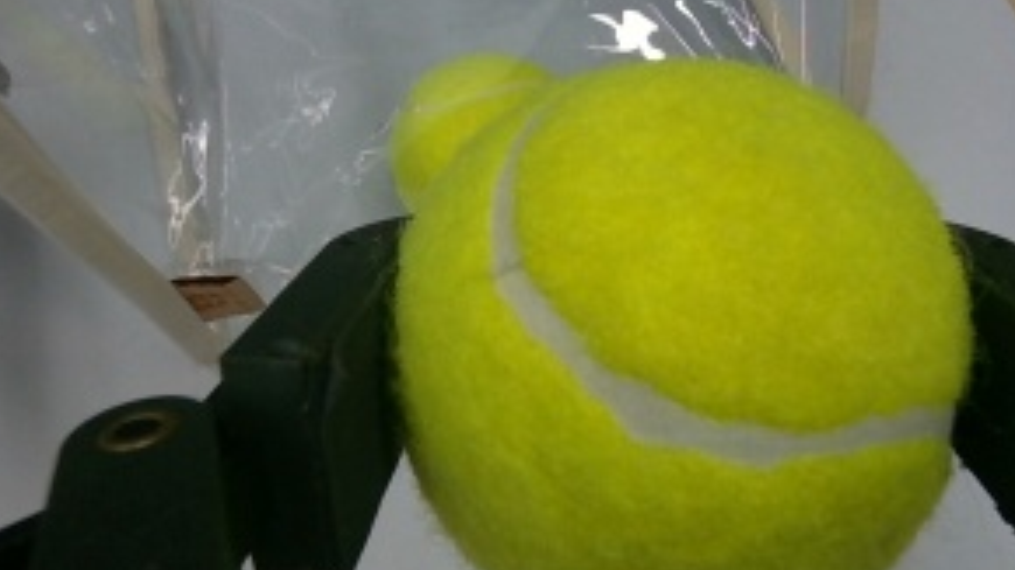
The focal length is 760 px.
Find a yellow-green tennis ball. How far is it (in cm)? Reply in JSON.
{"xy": [470, 92], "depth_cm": 22.9}
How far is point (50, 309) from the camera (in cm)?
25.9
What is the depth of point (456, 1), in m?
0.32
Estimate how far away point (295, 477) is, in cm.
6.7
